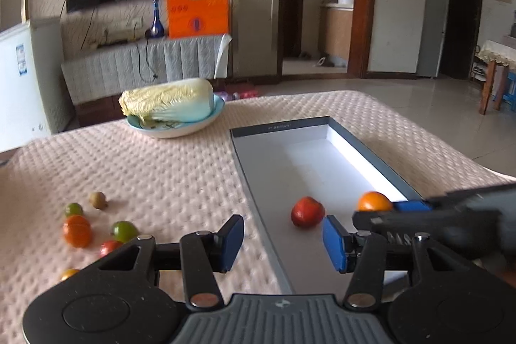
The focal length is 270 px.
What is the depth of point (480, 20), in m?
2.915
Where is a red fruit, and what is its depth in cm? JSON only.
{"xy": [309, 212], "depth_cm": 26.9}
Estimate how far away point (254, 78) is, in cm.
223.3
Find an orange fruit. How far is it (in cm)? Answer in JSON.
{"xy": [374, 201], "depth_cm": 23.0}
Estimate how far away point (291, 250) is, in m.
0.258
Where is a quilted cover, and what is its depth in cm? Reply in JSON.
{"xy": [176, 187], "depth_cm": 33.9}
